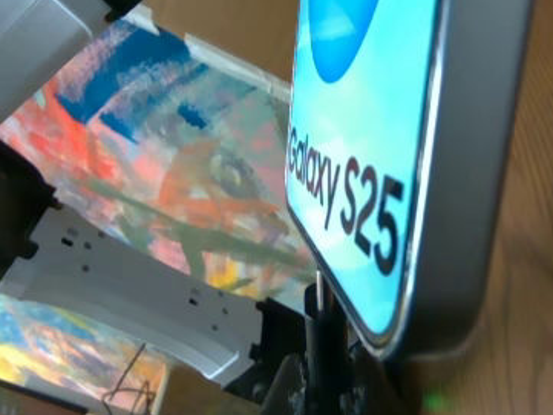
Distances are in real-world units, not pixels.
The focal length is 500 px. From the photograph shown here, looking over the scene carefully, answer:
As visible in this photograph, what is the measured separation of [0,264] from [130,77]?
0.643 metres

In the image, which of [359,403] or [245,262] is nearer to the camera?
[359,403]

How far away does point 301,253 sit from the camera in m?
1.220

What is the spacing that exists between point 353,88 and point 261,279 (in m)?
1.270

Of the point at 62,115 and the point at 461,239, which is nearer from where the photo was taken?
the point at 461,239

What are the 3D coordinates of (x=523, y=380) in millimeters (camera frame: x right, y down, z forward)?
(182, 128, 351)

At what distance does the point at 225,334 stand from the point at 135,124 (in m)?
0.679

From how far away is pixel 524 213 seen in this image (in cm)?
41.5

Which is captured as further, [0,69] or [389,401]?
[0,69]

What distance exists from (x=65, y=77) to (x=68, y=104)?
0.062 metres

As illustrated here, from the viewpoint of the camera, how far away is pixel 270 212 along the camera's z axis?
44.77 inches

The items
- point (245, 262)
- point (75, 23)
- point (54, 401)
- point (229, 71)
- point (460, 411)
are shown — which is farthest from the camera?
point (54, 401)

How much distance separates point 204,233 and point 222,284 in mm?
196

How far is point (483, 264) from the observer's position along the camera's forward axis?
3.5 centimetres

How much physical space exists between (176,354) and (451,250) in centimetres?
40.7

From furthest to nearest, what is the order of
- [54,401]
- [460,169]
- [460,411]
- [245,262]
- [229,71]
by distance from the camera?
[54,401]
[245,262]
[229,71]
[460,411]
[460,169]

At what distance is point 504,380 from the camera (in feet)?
1.208

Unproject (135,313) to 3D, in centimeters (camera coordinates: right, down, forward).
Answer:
(-10.7, 8.2, 39.2)

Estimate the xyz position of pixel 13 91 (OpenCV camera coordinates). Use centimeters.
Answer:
(-13.9, -6.2, 27.5)

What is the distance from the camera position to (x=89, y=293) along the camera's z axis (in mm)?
380

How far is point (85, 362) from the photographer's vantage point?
1.737 meters

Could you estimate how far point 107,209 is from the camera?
1.179 metres

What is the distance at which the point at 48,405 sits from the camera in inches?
55.44
